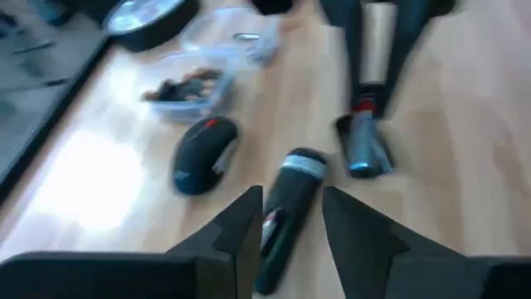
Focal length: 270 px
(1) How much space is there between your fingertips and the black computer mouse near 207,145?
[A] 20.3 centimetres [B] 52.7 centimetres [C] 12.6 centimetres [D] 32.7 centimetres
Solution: A
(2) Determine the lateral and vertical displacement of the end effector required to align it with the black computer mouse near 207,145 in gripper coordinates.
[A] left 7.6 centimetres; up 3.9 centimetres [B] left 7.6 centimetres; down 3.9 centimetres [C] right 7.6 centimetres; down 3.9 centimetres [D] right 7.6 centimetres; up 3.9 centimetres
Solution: B
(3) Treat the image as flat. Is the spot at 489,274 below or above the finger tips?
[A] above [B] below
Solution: B
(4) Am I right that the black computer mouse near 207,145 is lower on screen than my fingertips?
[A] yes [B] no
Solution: B
